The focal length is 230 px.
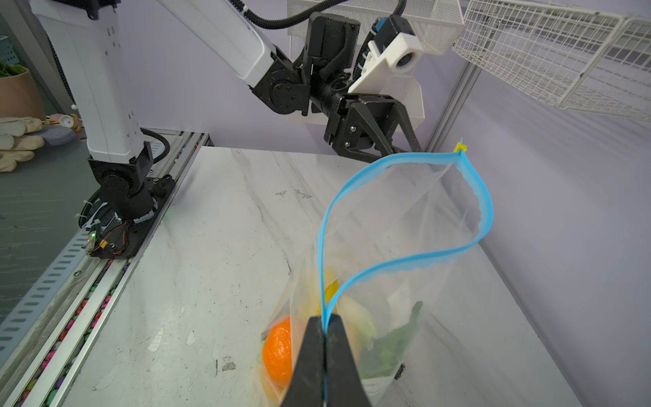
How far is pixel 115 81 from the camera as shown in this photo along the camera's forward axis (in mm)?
302

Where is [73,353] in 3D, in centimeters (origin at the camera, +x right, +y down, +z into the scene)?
(-33.9, 20.1, 31.0)

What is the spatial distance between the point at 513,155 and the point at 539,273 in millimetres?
233

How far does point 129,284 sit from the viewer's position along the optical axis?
0.374m

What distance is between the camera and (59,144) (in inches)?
22.63

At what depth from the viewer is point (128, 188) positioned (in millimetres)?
387

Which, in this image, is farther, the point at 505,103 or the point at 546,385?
the point at 505,103

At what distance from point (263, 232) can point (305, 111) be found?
25.1 centimetres

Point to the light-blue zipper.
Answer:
(471, 183)

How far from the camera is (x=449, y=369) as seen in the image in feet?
1.143

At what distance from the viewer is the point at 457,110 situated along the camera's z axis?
0.672 m

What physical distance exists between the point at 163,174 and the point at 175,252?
0.229 metres

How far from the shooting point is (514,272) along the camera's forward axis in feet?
1.573

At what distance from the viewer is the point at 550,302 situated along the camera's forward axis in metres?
0.412

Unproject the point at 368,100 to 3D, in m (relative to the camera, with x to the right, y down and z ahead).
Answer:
(0.058, -0.111, 0.283)

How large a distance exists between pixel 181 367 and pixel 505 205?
666 millimetres

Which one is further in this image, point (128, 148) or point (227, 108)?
point (227, 108)

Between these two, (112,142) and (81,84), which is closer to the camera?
(81,84)
